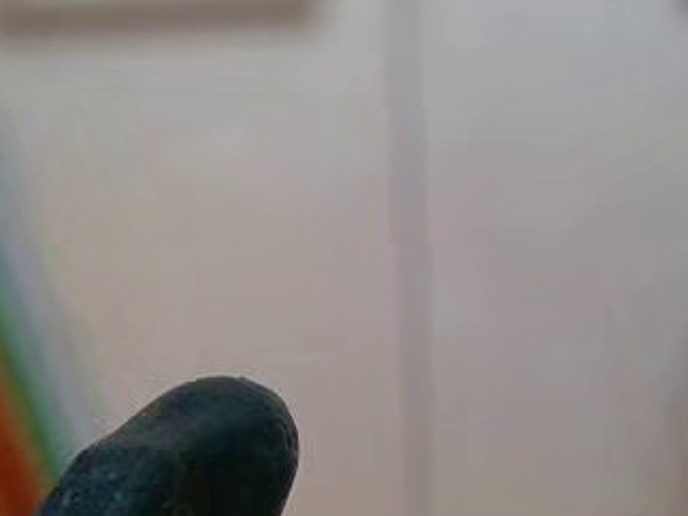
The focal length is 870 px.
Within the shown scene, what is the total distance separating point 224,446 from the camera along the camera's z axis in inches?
3.38

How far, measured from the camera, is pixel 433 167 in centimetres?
64.4

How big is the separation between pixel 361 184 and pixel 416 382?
0.655 ft

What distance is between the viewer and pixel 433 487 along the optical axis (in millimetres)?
827

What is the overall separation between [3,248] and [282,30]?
0.819 ft

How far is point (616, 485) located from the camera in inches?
32.90

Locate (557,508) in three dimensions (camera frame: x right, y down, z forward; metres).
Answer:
(0.218, 0.258, 0.853)

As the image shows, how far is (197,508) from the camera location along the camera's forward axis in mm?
78

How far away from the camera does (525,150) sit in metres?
0.64

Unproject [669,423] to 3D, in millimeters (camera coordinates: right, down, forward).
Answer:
(313, 159, 791)

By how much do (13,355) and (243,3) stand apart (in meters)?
0.31

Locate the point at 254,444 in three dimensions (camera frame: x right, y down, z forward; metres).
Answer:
(-0.009, 0.020, 0.093)

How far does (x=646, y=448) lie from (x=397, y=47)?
46.7cm

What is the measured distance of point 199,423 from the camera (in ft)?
0.28

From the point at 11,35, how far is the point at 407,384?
396 mm

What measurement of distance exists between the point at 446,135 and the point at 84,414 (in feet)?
1.25

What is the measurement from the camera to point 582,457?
0.81 metres

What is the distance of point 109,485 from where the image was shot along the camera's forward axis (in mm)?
72
